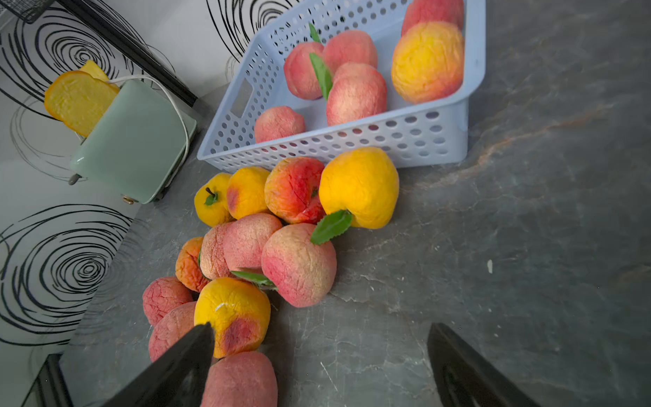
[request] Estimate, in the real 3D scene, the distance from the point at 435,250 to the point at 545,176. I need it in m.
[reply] 0.093 metres
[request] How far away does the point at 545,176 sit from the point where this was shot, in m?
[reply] 0.177 metres
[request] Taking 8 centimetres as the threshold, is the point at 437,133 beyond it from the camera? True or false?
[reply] True
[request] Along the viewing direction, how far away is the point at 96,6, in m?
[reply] 0.579 metres
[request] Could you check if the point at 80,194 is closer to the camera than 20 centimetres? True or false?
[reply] False
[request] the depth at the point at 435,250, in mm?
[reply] 197 millimetres
